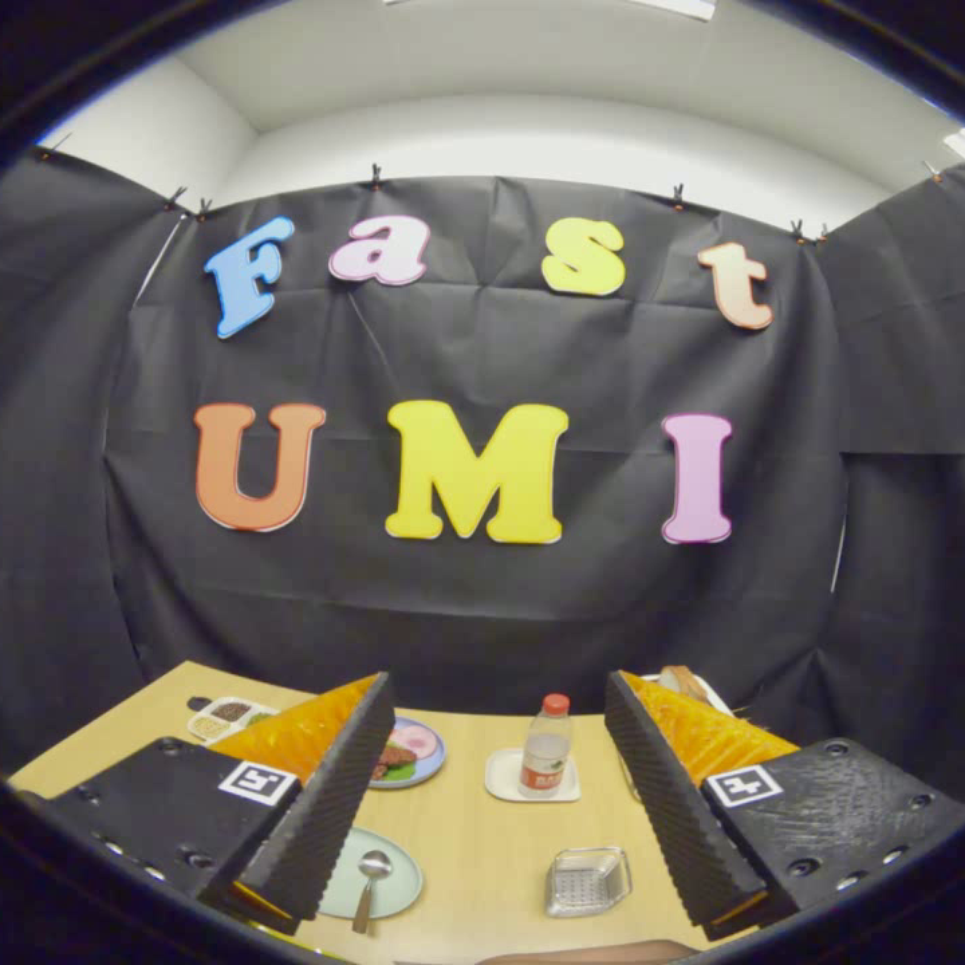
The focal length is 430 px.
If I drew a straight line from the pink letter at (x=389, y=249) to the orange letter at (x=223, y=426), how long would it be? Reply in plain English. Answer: Around 602 millimetres.
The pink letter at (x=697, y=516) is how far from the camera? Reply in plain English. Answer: Depth: 830 millimetres.
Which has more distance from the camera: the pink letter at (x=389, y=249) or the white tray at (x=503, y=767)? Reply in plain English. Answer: The pink letter is more distant.
